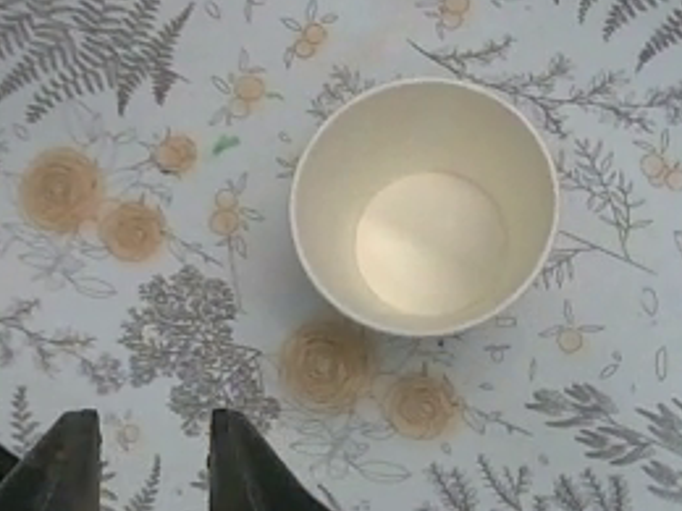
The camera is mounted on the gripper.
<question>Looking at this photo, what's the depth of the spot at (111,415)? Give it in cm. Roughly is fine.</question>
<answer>45</answer>
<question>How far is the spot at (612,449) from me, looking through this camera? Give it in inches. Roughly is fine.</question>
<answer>17</answer>
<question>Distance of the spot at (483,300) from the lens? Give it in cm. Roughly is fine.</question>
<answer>42</answer>
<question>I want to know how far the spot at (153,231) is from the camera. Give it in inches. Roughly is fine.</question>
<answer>18</answer>
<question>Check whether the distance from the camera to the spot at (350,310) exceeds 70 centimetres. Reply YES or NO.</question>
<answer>NO</answer>
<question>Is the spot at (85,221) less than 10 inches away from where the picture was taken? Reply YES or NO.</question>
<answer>NO</answer>
